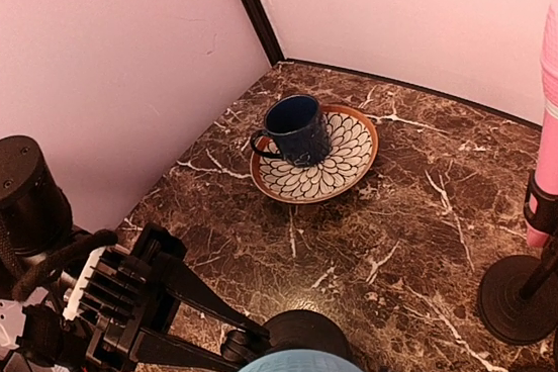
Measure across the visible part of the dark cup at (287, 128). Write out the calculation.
Actual size ≈ 10.4 cm
Edge pixels: (281, 101), (295, 164)
Size in the image = √((295 - 281)² + (164 - 101)²) = 65 px
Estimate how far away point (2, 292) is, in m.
0.195
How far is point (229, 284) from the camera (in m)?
0.486
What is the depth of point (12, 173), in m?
0.152
